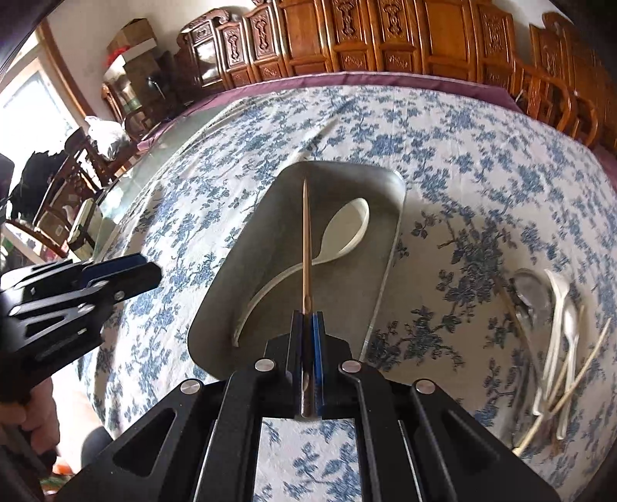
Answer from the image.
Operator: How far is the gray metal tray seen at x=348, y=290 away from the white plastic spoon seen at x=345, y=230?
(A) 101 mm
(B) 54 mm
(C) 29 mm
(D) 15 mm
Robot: (B)
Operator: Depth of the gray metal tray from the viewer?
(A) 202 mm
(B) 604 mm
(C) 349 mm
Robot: (A)
